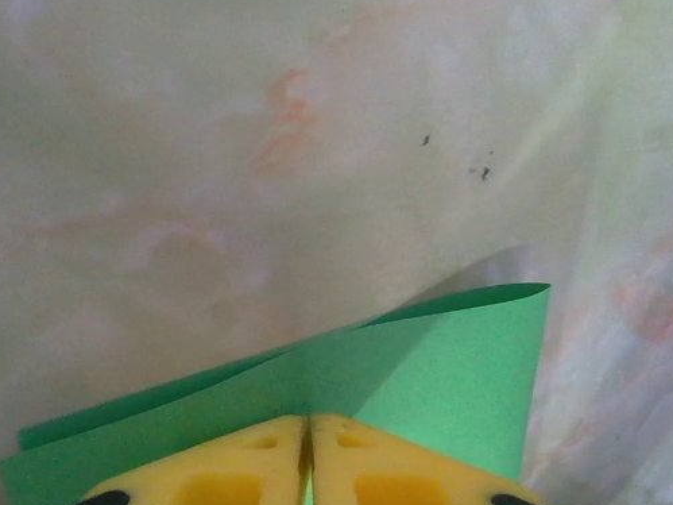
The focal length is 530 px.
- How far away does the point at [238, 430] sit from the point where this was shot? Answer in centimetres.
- 8.4 centimetres
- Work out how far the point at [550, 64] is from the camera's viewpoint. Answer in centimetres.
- 10.3 centimetres
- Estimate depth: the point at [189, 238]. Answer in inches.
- 2.8 inches
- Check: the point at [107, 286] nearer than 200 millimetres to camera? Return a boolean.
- true
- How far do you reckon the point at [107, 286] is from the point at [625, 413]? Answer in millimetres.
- 159 millimetres
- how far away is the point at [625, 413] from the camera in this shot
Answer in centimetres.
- 16.6 centimetres
